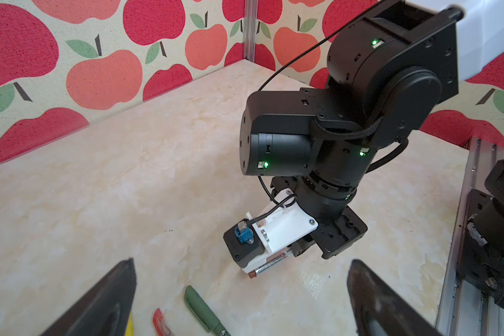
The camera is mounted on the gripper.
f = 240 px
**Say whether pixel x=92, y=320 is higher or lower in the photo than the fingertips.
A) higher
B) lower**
B

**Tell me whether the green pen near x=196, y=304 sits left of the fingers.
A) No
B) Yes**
B

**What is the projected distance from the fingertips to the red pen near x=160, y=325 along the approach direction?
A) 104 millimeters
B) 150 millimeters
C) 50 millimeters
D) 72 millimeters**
A

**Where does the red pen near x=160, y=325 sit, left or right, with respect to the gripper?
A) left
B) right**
A

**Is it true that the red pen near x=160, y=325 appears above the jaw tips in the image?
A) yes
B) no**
B

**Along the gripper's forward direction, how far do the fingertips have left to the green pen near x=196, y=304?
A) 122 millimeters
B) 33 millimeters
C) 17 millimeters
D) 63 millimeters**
A

